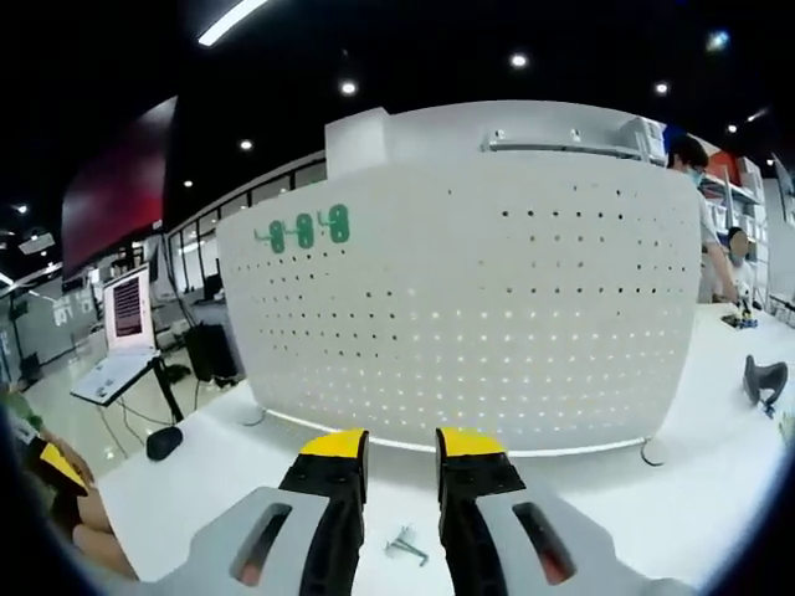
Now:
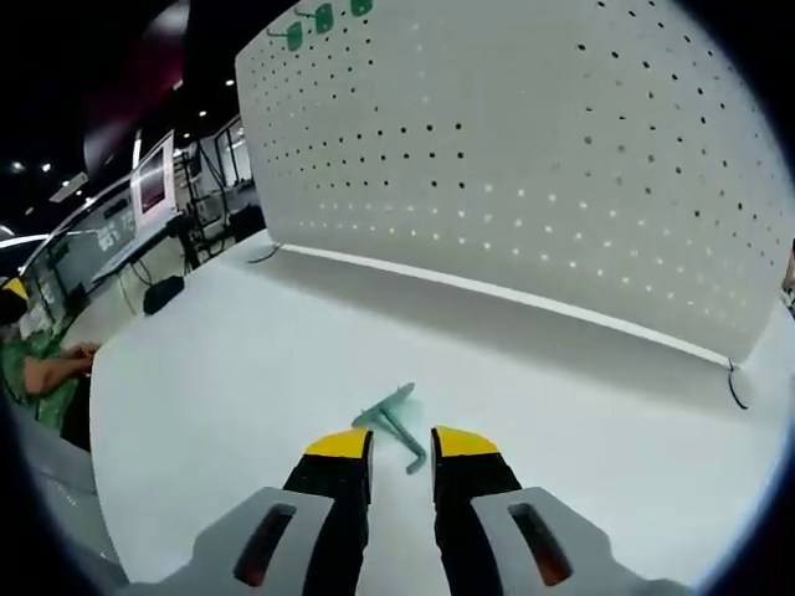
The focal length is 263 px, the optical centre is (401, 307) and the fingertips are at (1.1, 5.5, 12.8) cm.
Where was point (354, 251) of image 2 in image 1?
[336, 422]
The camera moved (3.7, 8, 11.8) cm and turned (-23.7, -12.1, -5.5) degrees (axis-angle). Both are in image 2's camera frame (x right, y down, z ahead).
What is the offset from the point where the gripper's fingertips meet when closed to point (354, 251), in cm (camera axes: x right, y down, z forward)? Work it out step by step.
Match in image 1: (336, 422)
Lens distortion: too large to triangulate
Estimated depth: about 31.5 cm
Right of the camera: about -5.8 cm
Down from the camera: about -6.9 cm
From the fingertips = (right, down, depth) - fingertips = (-5.8, -6.9, 31.5) - (1.1, 5.5, 12.8) = (-6.9, -12.4, 18.7) cm
Is that point where the fingertips would close? no
